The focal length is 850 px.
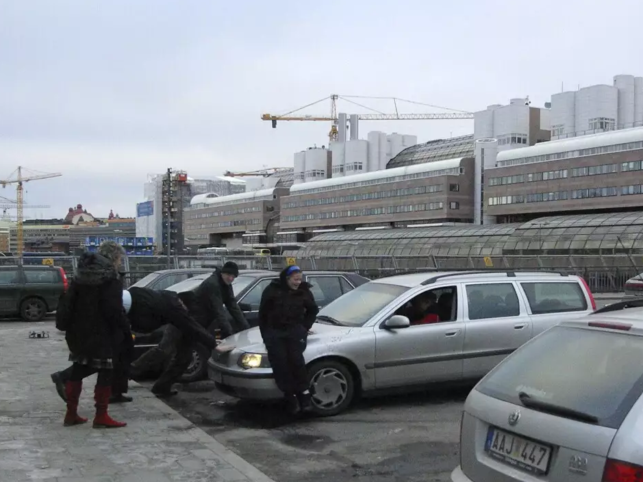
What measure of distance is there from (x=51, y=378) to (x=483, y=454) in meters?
6.81

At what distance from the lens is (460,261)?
115ft

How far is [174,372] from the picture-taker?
1037cm

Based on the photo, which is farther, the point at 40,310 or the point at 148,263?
the point at 148,263

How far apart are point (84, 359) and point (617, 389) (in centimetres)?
549

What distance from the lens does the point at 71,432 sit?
316 inches

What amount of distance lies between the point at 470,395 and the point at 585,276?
29.3 meters

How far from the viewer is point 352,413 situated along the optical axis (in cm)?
960

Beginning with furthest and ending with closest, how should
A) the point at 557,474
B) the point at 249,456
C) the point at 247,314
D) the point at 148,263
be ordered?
the point at 148,263 → the point at 247,314 → the point at 249,456 → the point at 557,474

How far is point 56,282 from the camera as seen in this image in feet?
74.7

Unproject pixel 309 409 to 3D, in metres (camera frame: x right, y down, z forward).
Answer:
(-0.13, 1.81, 9.18)

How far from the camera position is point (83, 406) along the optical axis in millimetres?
9501

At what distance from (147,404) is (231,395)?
93 centimetres

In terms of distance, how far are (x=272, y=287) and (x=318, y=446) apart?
1.83 metres

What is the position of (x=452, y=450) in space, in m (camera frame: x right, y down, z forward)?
(1.20, 1.93, 7.74)

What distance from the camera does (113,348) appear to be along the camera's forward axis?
27.1 ft

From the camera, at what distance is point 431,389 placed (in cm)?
983

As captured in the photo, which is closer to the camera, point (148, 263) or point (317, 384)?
point (317, 384)

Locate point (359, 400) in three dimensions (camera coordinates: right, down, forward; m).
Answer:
(0.45, 1.92, 10.19)

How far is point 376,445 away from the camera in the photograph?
8.06m

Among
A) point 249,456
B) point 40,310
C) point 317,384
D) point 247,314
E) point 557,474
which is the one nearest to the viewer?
point 557,474

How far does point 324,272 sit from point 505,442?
9.44 meters

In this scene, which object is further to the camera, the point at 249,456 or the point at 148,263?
the point at 148,263
